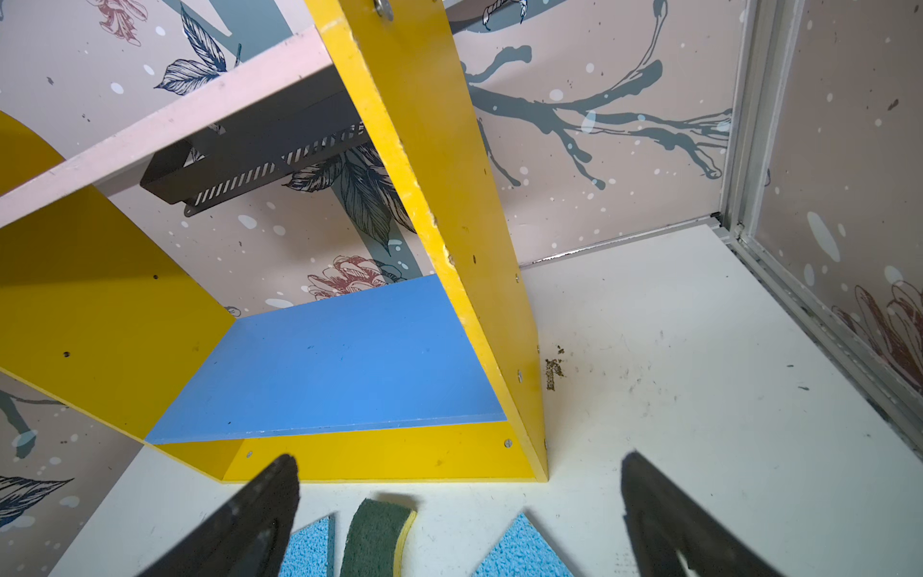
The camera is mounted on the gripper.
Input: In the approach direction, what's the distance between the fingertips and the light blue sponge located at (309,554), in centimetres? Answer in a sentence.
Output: Depth-wise, along the approach, the light blue sponge located at (309,554) lies in front of the fingers by 14.4 cm.
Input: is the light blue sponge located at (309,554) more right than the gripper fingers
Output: No
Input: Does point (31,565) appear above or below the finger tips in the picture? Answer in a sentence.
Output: Point (31,565) appears below the finger tips in the picture.
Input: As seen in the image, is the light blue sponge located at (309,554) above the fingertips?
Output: No.
